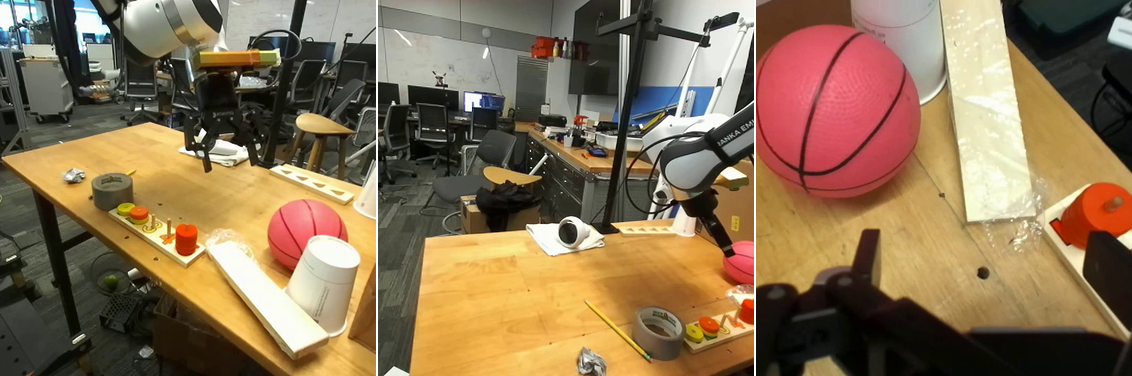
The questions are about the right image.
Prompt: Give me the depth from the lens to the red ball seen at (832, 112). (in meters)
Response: 0.219 m

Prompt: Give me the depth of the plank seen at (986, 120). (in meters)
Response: 0.313 m

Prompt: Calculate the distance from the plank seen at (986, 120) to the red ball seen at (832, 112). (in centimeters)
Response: 14.2 cm

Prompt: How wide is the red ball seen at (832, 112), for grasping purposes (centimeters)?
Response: 11.1 cm

